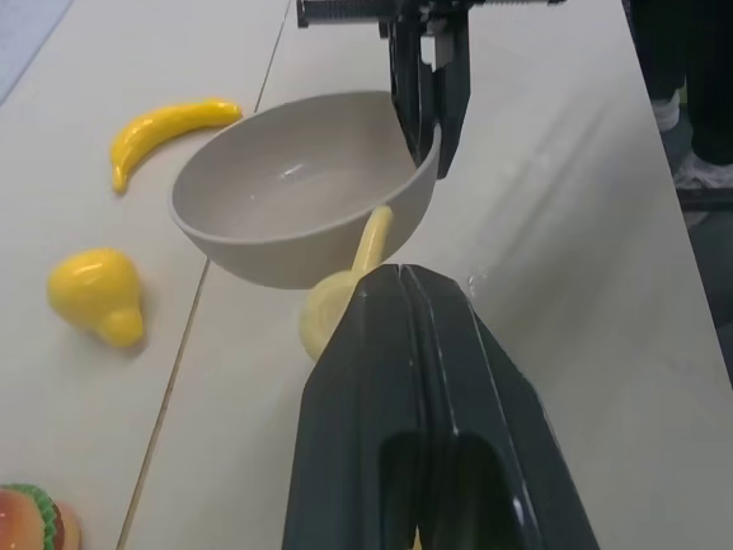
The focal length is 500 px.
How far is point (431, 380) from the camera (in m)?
0.06
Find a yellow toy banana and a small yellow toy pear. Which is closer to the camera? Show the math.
Yellow toy banana: pixel (167, 130), depth: about 47.9 cm
Small yellow toy pear: pixel (94, 295), depth: about 34.2 cm
Comparison: 34.2 < 47.9
Closer to the camera: small yellow toy pear
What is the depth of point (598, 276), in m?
0.34
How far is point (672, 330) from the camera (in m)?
0.31
